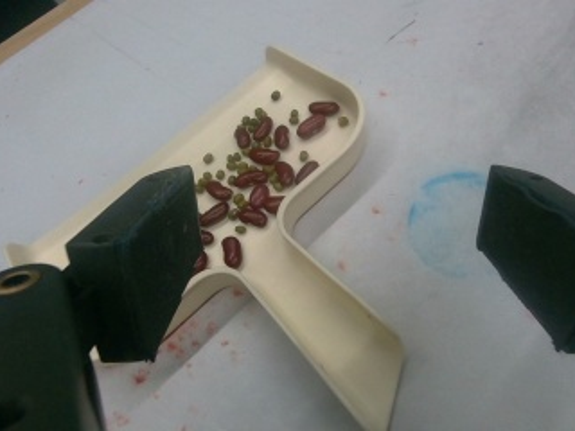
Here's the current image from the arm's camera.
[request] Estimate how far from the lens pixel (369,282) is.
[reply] 150 mm
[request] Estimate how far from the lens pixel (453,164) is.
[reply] 165 mm
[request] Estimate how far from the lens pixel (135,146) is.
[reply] 236 mm
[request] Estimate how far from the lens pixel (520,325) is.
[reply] 126 mm
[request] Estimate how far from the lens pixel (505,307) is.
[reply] 130 mm
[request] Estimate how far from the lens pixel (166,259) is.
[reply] 86 mm
